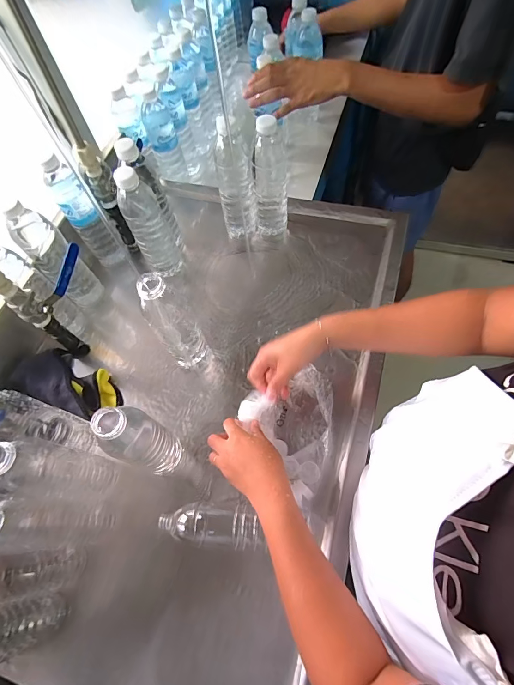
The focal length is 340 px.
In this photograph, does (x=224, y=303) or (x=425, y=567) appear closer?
(x=425, y=567)

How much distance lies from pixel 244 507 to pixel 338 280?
17.09 inches

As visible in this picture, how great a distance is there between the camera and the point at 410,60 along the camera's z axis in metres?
0.767

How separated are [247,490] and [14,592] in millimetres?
311

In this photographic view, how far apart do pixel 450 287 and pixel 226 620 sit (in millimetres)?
1929

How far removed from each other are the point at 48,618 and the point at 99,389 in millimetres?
321

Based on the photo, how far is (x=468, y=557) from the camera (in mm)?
191

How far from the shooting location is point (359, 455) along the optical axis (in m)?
0.488

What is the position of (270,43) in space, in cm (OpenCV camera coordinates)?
(3.0, -58.4, 74.2)

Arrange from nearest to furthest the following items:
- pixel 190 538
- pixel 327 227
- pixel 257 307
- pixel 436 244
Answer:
pixel 190 538
pixel 257 307
pixel 327 227
pixel 436 244

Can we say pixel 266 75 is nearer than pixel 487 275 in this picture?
Yes

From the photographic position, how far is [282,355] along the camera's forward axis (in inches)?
18.55

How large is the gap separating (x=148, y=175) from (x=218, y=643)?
0.698 meters

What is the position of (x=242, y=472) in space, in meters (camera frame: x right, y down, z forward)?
(-0.017, 0.166, 0.409)

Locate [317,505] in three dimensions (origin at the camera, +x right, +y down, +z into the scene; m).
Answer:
(0.086, 0.234, 0.454)

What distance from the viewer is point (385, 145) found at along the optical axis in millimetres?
847

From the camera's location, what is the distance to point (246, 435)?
0.439 m

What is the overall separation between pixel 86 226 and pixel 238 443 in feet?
1.569

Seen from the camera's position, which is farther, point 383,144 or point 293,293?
point 383,144

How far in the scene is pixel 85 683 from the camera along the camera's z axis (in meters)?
0.388

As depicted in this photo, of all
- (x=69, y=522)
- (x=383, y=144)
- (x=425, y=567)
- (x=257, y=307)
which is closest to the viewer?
(x=425, y=567)

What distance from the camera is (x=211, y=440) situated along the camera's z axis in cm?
47.5

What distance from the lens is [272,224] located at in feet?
2.270
